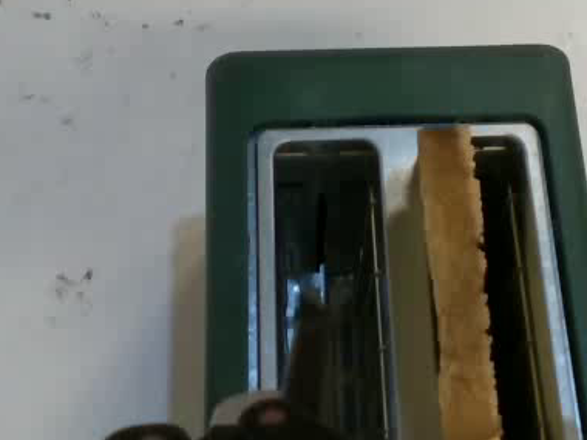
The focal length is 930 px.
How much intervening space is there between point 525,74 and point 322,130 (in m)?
0.072

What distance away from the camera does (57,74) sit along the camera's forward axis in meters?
0.493

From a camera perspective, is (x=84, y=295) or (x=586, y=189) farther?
(x=84, y=295)

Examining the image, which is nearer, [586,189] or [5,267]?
[586,189]

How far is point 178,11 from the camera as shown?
507 mm

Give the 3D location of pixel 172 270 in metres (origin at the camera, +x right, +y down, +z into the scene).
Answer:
(-0.058, 0.024, 0.455)

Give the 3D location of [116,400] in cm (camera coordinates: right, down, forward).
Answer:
(-7.9, 8.1, 43.4)

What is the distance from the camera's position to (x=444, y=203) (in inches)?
9.65

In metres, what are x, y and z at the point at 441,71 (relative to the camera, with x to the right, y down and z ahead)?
(0.050, -0.050, 0.311)

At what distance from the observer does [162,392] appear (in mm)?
435

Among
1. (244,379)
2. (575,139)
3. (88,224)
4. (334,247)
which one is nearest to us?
(244,379)

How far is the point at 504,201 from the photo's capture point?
12.39 inches

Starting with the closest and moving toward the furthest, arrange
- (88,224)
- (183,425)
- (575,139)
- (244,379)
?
1. (244,379)
2. (575,139)
3. (183,425)
4. (88,224)

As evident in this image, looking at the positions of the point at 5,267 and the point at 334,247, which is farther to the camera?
the point at 5,267

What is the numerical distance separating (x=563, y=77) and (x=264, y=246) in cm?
11.6

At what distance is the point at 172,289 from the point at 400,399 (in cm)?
19.8

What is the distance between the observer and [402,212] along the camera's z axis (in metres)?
0.294

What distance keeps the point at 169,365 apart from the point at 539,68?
8.80 inches

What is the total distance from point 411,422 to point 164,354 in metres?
0.193

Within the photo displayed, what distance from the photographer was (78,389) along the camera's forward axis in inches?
17.16

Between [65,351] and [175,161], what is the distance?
4.14 inches

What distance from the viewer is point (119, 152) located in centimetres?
47.7

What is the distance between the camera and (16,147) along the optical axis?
479mm
